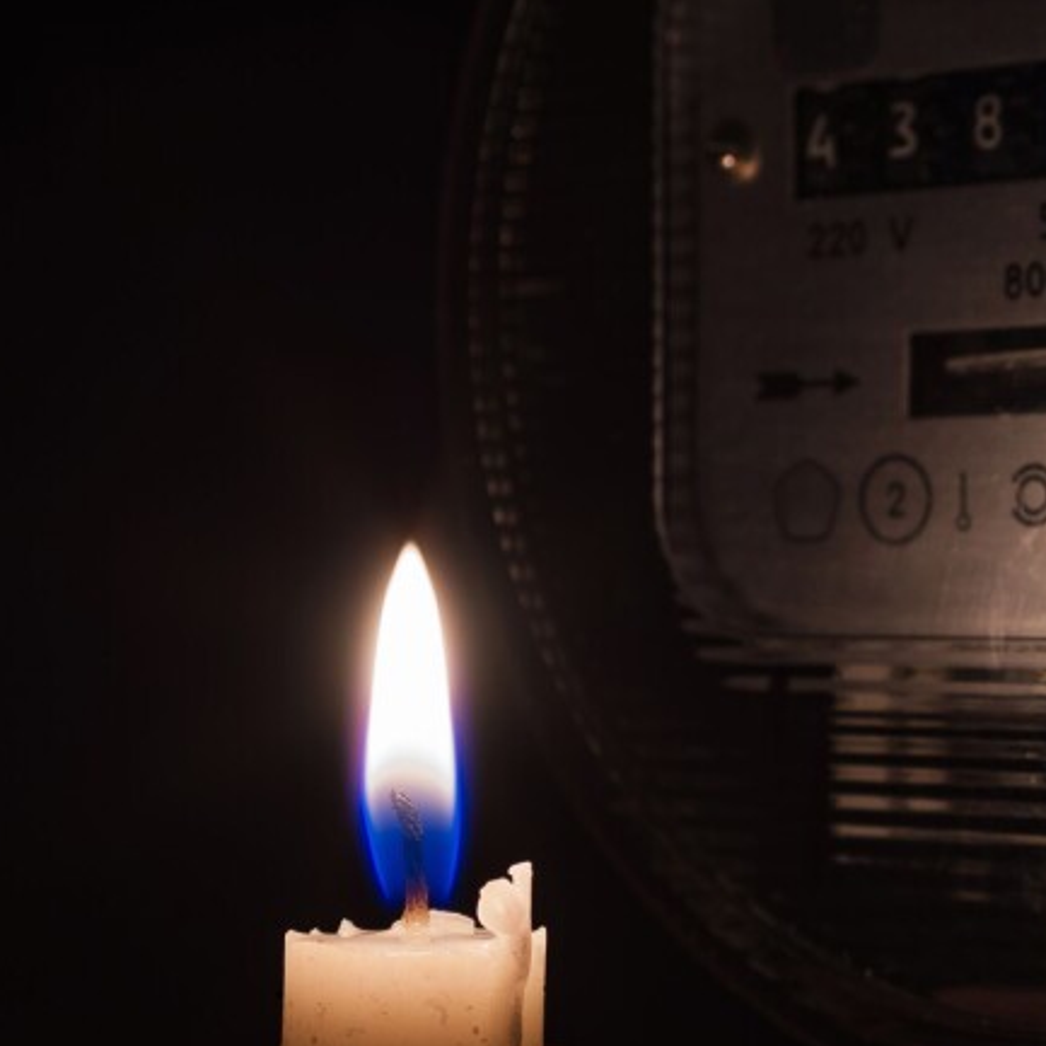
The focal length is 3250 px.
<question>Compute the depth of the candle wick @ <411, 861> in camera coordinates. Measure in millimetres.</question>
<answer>223 mm.</answer>
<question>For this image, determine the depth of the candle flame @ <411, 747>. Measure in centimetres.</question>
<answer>22.9 cm.</answer>
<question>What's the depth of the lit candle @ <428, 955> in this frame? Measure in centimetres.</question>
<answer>21.1 cm.</answer>
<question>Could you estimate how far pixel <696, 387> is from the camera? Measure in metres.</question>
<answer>0.281 m.</answer>
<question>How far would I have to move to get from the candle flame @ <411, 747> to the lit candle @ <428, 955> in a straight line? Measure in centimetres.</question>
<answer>2.3 cm.</answer>
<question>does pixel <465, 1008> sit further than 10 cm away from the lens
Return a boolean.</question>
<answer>True</answer>
